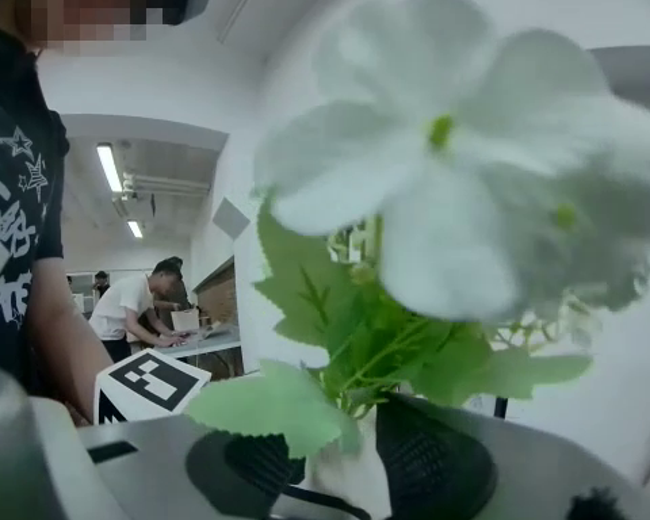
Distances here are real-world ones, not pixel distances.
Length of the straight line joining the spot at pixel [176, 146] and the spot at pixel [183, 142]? 151.9 cm
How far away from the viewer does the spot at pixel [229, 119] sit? 124.9 cm
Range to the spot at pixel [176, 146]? 225.2 cm
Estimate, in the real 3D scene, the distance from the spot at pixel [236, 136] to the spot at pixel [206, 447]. 152.4 cm
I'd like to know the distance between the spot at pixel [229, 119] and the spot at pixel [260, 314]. 132.3 cm
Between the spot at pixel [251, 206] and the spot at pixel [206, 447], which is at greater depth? The spot at pixel [251, 206]
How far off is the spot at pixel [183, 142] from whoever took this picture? 123.9 cm
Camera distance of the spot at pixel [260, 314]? 108.8 cm
